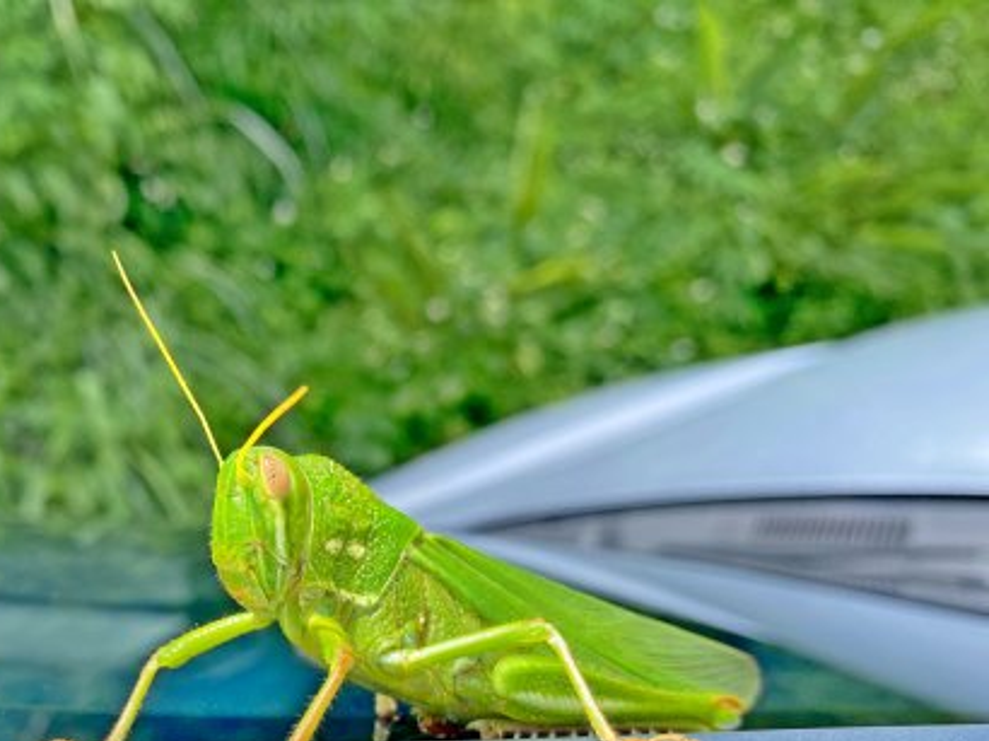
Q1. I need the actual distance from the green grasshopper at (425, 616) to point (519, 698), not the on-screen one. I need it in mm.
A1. 12

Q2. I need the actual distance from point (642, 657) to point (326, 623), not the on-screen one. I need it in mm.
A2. 30

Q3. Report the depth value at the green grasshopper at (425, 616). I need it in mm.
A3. 233

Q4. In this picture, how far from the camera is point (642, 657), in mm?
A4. 235

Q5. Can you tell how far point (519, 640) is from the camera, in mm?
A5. 226

